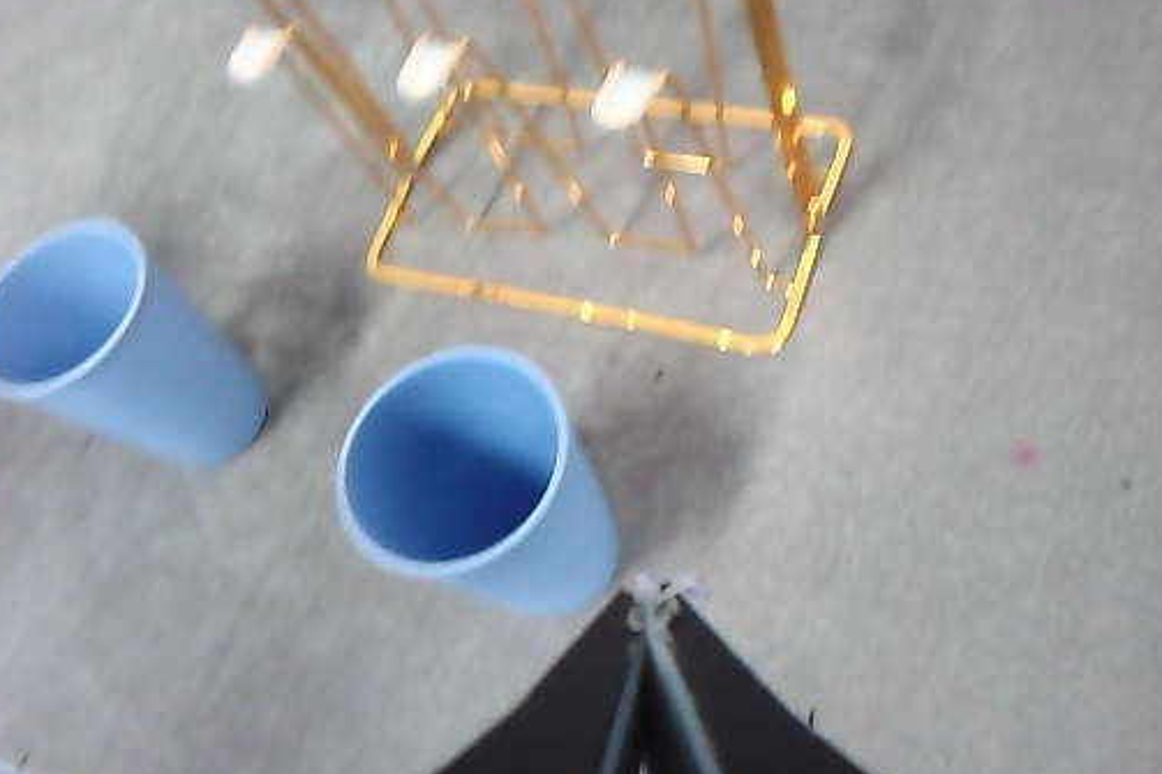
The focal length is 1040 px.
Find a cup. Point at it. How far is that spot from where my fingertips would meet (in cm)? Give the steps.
Where the fingertips would meet: pixel (657, 613), depth ≈ 13.4 cm
Cup: pixel (467, 486), depth ≈ 42.2 cm
Ahead = object depth - fingertip depth = 42.2 - 13.4 = 28.8 cm
Right of the fingertips ≈ -7.7 cm
Down from the fingertips ≈ 0.4 cm
Distance = sqrt(ahead^2 + right^2 + down^2) = sqrt(28.8^2 + (-7.7)^2 + 0.4^2) = 29.8 cm
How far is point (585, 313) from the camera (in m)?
0.490
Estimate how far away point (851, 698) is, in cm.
38.9
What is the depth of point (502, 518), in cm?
44.5
